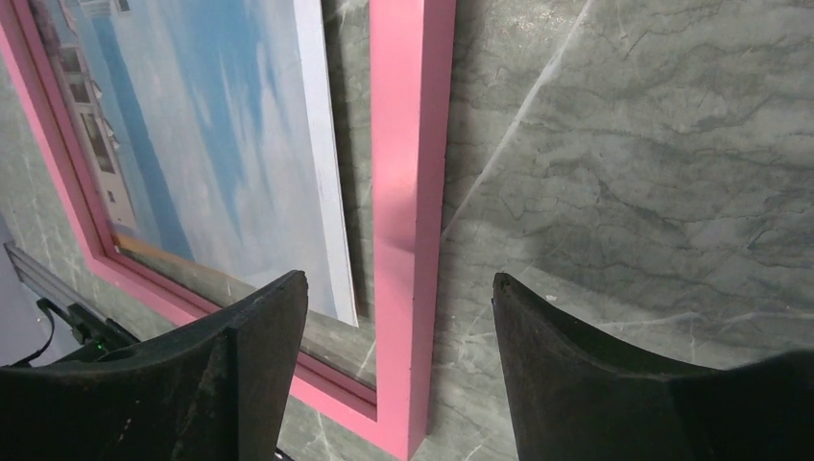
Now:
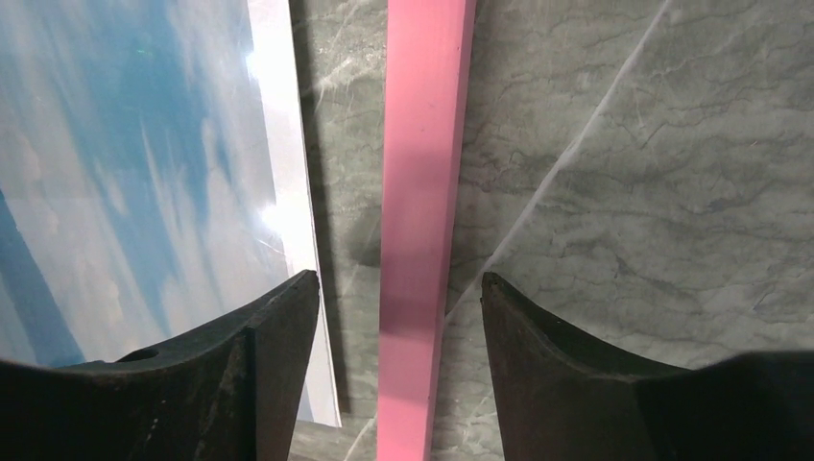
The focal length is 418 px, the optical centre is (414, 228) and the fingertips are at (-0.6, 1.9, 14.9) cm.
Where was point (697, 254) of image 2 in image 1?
[684, 181]
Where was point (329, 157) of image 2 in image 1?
[350, 76]
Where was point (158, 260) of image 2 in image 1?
[232, 168]
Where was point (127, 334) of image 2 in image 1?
[213, 229]
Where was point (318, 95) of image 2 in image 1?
[340, 19]
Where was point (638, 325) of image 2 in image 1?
[621, 256]
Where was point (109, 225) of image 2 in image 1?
[202, 137]
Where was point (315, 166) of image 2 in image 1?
[338, 86]
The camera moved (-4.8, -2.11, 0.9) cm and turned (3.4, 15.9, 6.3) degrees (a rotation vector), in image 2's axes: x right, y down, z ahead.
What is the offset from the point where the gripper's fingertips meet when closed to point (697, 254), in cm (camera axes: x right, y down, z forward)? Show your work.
Same point in image 1: (684, 181)
Lens distortion: small
With the camera's turn undone = (684, 181) rotated by (-3.4, -15.9, -6.3) degrees = (536, 190)
Parallax in x = 536 - 697 = -161 px
Pixels from centre = 536 - 414 = 122 px
Depth = (focal length · move right - pixels from centre · move ahead) / parallax = (418 · (-4.8) - 122 · 0.9) / (-161) = (-2006.4 - 109.8) / (-161) = -2116.2 / (-161) = 13.1 cm
Right of the camera = (x - centre x) · depth / focal length = (697 - 414) · 13.1 / 418 = 8.9 cm
Down from the camera = (y - centre y) · depth / focal length = (254 - 228) · 13.1 / 418 = 0.8 cm
Offset = (right, down, depth) - fingertips = (8.9, 0.8, 13.1) - (-0.6, 1.9, 14.9) = (9.5, -1.1, -1.8) cm
Would closing now pinch that exact spot? no
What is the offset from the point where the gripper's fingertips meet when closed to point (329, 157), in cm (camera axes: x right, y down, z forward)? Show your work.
Same point in image 1: (350, 76)
Lens distortion: small
With the camera's turn undone = (350, 76) rotated by (-3.4, -15.9, -6.3) degrees = (209, 106)
Parallax in x = 209 - 329 = -120 px
Pixels from centre = 209 - 414 = -205 px
Depth = (focal length · move right - pixels from centre · move ahead) / parallax = (418 · (-4.8) - (-205) · 0.9) / (-120) = (-2006.4 - (-184.5)) / (-120) = -1821.9 / (-120) = 15.2 cm
Right of the camera = (x - centre x) · depth / focal length = (329 - 414) · 15.2 / 418 = -3.1 cm
Down from the camera = (y - centre y) · depth / focal length = (157 - 228) · 15.2 / 418 = -2.6 cm
Offset = (right, down, depth) - fingertips = (-3.1, -2.6, 15.2) - (-0.6, 1.9, 14.9) = (-2.5, -4.5, 0.3) cm
Would closing now pinch that exact spot? no
